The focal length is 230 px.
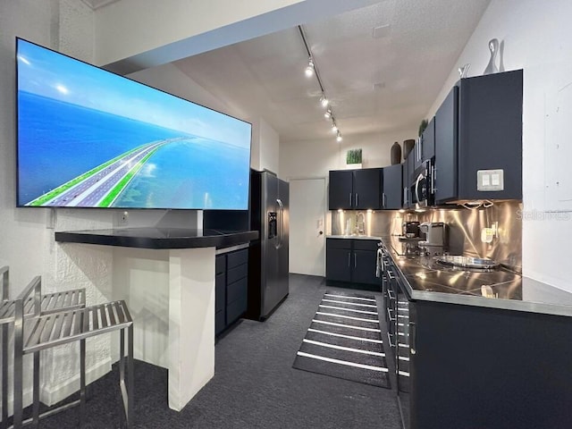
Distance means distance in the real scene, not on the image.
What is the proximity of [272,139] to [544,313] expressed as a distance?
4.15m

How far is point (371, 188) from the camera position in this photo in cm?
435

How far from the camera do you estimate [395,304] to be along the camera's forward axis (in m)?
1.72

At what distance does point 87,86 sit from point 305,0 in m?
1.43

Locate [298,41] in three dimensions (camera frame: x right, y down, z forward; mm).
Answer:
(114, -1630, 2193)

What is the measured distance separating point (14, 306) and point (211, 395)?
49.1 inches

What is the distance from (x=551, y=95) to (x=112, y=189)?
2663 mm

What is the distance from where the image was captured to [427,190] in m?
2.08

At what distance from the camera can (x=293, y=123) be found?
4.21m

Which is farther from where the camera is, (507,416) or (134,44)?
(134,44)

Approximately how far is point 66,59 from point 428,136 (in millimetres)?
2753

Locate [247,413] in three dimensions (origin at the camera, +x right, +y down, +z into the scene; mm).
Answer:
(-249, 1271, 1488)

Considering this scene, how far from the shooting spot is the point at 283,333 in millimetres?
2527

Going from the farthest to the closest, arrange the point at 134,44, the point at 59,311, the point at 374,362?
the point at 374,362, the point at 134,44, the point at 59,311

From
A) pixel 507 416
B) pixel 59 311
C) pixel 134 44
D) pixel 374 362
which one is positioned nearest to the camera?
pixel 507 416

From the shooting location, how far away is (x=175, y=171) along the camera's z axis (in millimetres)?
1946

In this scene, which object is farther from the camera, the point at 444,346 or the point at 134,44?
the point at 134,44

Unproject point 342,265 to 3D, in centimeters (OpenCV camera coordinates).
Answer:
(104, 94, 425)

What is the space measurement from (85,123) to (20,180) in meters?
0.47

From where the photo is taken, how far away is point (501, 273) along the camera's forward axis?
1.51m

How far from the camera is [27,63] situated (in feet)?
4.21

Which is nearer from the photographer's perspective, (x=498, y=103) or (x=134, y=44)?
(x=498, y=103)

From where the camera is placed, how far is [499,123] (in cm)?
146
